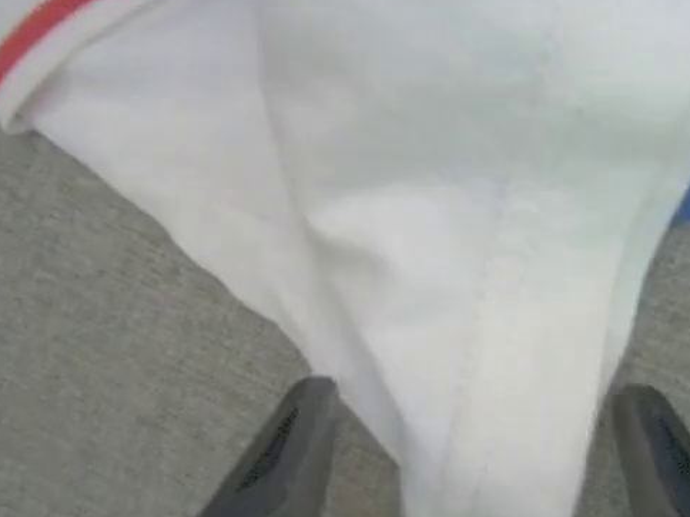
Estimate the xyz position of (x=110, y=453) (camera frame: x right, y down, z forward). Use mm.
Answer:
(-39, 33, 121)

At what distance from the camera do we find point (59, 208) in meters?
0.133

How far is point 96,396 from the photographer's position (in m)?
0.124

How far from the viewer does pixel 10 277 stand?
13.4cm

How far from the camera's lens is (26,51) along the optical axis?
0.429 ft

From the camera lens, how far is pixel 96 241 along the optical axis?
0.427 ft

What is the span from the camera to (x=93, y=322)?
12.7cm

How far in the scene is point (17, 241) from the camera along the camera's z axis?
0.135m

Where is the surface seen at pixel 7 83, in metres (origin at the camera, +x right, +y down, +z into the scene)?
(-0.056, -0.029, 0.131)

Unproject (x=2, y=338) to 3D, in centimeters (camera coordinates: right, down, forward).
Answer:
(-5.9, 1.4, 13.2)

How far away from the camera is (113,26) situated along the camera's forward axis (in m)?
0.127

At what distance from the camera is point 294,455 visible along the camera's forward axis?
0.304 feet
